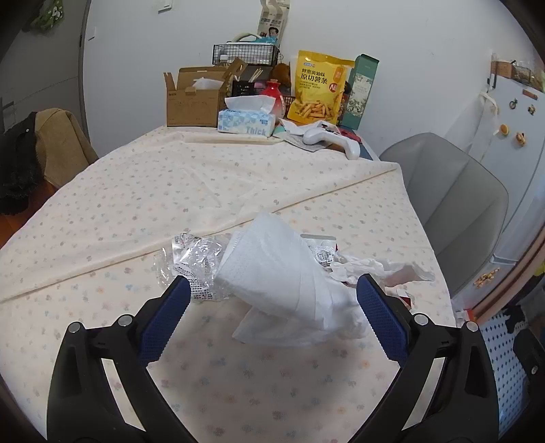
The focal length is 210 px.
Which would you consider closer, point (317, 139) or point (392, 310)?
point (392, 310)

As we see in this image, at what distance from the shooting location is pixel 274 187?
32.7cm

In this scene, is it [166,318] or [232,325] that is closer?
[166,318]

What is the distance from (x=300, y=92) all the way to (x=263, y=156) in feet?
1.39

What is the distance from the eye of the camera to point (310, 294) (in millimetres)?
117

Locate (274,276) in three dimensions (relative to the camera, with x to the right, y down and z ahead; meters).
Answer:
(0.001, 0.033, 0.114)

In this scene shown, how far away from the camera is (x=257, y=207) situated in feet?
0.90

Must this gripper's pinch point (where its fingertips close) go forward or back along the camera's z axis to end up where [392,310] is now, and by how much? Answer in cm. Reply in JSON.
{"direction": "back", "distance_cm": 5.9}

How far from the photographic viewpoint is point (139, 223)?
0.23 metres

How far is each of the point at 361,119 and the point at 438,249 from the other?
678 millimetres

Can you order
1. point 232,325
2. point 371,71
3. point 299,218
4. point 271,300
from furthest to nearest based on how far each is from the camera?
1. point 371,71
2. point 299,218
3. point 232,325
4. point 271,300

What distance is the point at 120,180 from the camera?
0.29m

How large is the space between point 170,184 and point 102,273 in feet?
0.58

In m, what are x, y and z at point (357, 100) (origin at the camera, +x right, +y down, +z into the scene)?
(0.364, -0.504, 0.740)

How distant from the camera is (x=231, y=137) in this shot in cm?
44.6

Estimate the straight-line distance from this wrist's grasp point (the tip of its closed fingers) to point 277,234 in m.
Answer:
0.03

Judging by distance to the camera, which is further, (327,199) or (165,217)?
(327,199)

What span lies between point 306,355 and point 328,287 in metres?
0.07

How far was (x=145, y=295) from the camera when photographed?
0.17 metres

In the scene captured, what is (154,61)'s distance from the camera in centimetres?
75.6

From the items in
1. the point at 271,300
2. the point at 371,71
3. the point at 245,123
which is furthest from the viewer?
the point at 371,71

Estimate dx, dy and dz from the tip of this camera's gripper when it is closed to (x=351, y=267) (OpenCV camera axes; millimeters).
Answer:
(66, 6, 33)

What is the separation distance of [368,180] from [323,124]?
0.22 meters

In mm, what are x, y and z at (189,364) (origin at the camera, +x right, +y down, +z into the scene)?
(-66, 116, 127)

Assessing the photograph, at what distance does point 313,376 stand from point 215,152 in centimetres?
40.6

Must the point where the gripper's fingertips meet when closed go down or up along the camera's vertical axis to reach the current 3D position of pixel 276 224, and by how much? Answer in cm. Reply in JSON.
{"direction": "up", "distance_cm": 3.1}

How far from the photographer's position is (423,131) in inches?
31.37
